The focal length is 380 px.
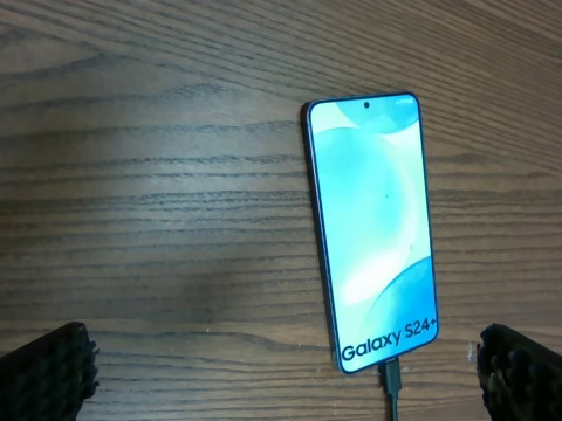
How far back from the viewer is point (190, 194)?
18.9 centimetres

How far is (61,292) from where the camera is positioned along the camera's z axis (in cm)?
16.9

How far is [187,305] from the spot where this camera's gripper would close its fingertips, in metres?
0.108

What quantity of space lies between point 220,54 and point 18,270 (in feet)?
0.450

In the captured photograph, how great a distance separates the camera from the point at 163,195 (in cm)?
18.4

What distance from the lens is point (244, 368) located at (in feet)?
0.678

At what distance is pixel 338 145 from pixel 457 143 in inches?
3.83

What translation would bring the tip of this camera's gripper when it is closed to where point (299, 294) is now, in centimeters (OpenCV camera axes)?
(1.3, 1.4, 12.1)

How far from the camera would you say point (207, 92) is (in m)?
0.189

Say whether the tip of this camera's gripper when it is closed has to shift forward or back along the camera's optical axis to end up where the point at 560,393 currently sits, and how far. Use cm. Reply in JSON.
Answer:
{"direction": "back", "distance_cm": 2.4}

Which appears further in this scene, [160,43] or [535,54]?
[535,54]

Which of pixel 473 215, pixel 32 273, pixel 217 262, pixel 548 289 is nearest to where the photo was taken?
pixel 32 273

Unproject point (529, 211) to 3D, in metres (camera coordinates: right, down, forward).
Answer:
(0.188, 0.000, 0.287)

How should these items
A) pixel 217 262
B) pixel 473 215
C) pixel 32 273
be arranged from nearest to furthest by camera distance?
pixel 32 273, pixel 217 262, pixel 473 215

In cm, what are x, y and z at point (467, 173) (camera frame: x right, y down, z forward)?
(12.7, -2.5, 26.0)

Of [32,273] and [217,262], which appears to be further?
[217,262]

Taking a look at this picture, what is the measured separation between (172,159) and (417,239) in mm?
151

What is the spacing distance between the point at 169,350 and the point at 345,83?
174 mm

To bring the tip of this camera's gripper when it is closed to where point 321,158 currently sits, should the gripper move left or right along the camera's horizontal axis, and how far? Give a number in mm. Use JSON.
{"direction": "right", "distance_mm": 24}

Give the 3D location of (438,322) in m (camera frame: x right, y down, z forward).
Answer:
(0.102, 0.073, 0.247)

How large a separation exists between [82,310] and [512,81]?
1.008 feet

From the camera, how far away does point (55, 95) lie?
0.163 metres

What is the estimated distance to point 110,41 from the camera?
0.170 m

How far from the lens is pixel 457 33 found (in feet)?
0.815

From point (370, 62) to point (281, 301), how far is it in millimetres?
148

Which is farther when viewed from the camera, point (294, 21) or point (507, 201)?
point (507, 201)

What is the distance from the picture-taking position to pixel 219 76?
7.50 inches
